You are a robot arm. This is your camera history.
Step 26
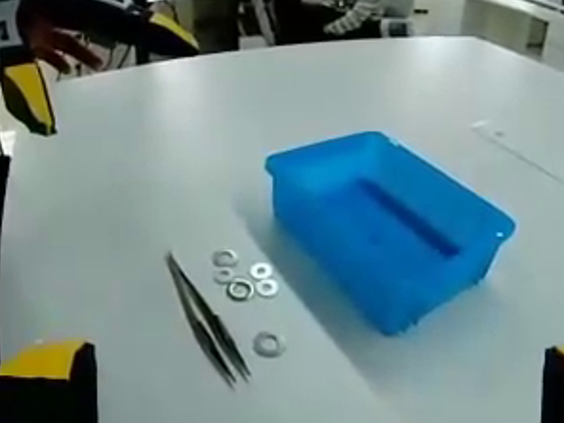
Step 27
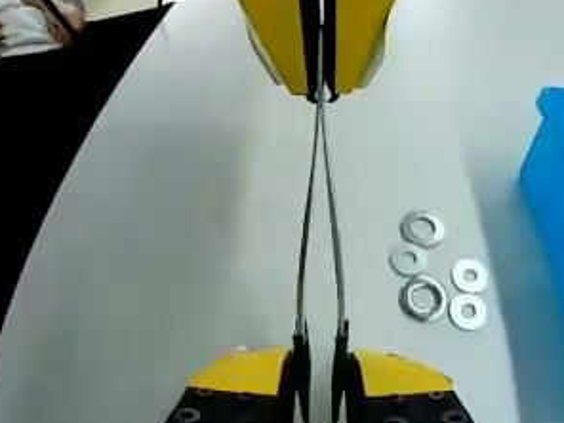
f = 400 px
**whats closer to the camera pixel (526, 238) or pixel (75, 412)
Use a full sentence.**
Measured from the camera, the closer of pixel (526, 238) and pixel (75, 412) is pixel (75, 412).

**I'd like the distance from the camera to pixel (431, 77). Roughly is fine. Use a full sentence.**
The image puts pixel (431, 77) at a depth of 24 centimetres.

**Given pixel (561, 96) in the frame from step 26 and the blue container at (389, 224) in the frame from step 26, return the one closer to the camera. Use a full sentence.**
Comparing pixel (561, 96) in the frame from step 26 and the blue container at (389, 224) in the frame from step 26, the smaller distance from the camera belongs to the blue container at (389, 224) in the frame from step 26.

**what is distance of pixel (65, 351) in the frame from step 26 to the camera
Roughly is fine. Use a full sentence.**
The camera is separated from pixel (65, 351) in the frame from step 26 by 10 centimetres.

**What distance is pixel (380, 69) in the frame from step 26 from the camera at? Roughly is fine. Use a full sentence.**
Measured from the camera, pixel (380, 69) in the frame from step 26 is 69 centimetres away.

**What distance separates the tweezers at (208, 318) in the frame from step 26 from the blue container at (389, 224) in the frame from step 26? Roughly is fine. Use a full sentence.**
The distance from the tweezers at (208, 318) in the frame from step 26 to the blue container at (389, 224) in the frame from step 26 is 17 centimetres.

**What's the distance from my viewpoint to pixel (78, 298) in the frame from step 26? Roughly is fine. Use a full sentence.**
From the lens, pixel (78, 298) in the frame from step 26 is about 26 centimetres away.

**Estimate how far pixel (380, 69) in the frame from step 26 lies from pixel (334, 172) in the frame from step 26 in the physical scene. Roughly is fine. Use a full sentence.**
The segment joining pixel (334, 172) in the frame from step 26 and pixel (380, 69) in the frame from step 26 has a length of 42 centimetres.

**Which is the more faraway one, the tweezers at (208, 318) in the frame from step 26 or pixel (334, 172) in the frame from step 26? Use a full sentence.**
Depth comparison of the tweezers at (208, 318) in the frame from step 26 and pixel (334, 172) in the frame from step 26: the farther is pixel (334, 172) in the frame from step 26.

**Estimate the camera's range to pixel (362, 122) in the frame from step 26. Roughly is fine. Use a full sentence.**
Pixel (362, 122) in the frame from step 26 appears at a camera distance of 50 centimetres.

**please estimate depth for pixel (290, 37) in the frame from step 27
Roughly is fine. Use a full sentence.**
Pixel (290, 37) in the frame from step 27 lies at roughly 8 centimetres from the camera.

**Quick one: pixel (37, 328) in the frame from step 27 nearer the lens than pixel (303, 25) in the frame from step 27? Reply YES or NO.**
NO

